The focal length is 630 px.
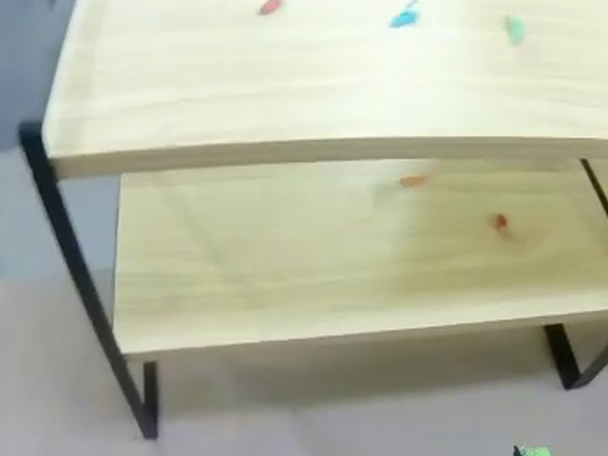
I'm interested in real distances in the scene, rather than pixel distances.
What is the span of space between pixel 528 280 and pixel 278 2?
0.889 ft

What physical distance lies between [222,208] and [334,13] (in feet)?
0.640

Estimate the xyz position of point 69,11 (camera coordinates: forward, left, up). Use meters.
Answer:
(0.305, 0.122, 0.116)

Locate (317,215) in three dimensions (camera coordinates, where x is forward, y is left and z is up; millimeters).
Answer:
(481, -10, 9)

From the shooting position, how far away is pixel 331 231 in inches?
18.59

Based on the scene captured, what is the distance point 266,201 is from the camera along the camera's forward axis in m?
0.488

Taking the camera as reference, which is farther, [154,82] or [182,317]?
[182,317]

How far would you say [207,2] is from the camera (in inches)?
13.16

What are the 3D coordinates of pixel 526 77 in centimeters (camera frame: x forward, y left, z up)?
(31.4, -11.6, 8.1)

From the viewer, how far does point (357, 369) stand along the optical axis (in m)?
0.576

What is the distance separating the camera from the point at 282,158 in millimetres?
279

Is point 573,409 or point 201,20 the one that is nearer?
point 201,20

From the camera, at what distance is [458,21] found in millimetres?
340

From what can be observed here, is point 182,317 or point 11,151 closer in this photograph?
point 182,317

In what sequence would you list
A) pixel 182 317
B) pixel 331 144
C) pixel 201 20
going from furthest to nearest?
1. pixel 182 317
2. pixel 201 20
3. pixel 331 144

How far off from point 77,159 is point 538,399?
1.582ft

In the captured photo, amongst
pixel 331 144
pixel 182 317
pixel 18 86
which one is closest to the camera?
pixel 331 144

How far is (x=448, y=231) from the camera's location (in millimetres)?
479

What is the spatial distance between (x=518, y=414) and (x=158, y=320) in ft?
1.142

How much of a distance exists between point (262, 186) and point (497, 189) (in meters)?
0.192

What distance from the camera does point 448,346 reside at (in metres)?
0.595

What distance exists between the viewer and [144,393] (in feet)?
1.797

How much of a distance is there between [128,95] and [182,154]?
0.046m
